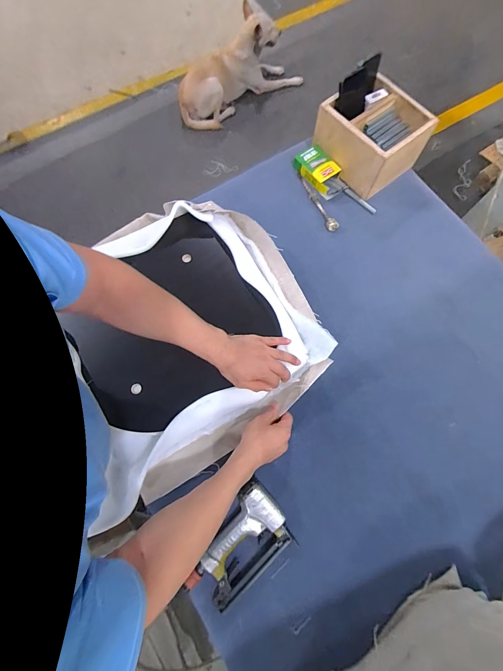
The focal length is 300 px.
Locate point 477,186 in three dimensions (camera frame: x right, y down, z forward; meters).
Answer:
(1.292, -0.849, 1.712)

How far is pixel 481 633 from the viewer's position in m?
0.449

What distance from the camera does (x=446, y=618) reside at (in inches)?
19.34

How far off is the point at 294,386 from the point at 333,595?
1.270ft

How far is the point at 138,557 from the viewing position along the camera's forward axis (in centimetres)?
39.4

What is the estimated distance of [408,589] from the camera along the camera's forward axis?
548 millimetres

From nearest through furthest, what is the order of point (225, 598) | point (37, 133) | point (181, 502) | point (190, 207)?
point (181, 502) → point (225, 598) → point (190, 207) → point (37, 133)

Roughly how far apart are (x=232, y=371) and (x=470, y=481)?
0.548 meters

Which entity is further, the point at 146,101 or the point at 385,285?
the point at 146,101

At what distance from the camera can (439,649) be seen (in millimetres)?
454

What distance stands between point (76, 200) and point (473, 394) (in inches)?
74.62

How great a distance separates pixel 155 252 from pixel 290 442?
521mm

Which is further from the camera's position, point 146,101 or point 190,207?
point 146,101

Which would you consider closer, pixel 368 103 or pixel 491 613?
pixel 491 613

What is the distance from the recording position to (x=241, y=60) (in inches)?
71.46

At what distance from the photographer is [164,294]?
0.474 metres

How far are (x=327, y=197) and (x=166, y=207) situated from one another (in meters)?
0.423

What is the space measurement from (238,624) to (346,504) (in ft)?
0.934

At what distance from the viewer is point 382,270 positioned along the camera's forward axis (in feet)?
2.468

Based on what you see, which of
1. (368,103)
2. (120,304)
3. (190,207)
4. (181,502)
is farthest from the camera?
(368,103)

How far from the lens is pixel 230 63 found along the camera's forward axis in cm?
182.2

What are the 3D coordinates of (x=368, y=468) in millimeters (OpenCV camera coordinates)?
(243, 275, 623)

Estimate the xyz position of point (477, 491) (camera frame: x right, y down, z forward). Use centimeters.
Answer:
(46.5, 32.2, 61.7)
